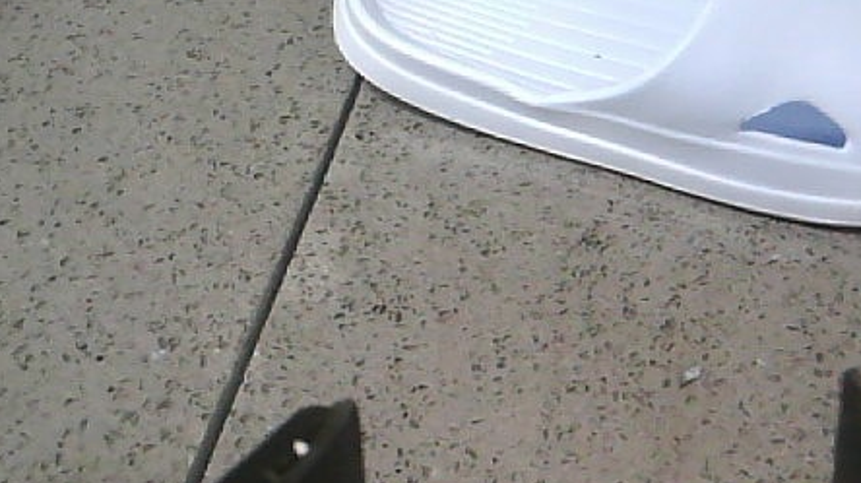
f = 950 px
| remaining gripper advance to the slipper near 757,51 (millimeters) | 173 |
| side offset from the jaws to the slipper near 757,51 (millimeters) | right by 47 |
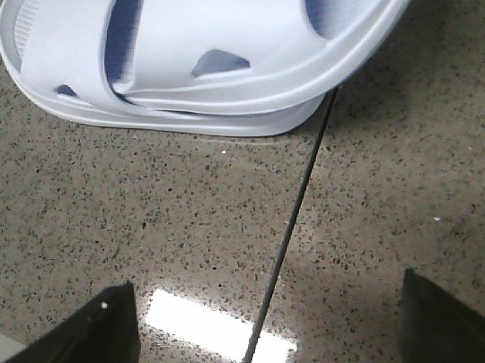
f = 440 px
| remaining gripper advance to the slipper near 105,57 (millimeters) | 174 |
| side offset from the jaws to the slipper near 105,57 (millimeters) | left by 94 |
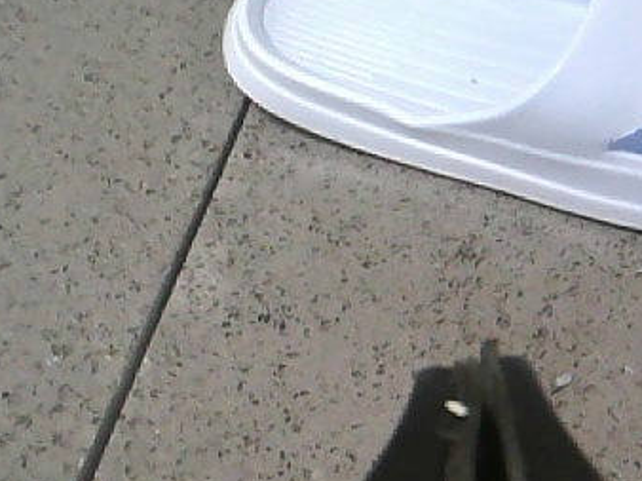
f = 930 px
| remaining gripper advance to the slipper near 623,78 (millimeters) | 179 |
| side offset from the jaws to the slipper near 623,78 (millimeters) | right by 46 |
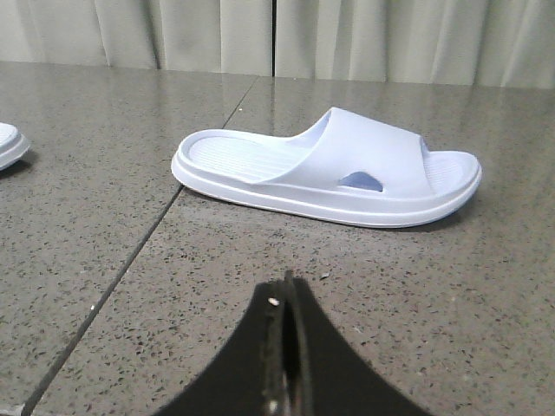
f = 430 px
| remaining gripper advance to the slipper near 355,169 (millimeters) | 190 |
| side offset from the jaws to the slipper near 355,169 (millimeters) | right by 53 |
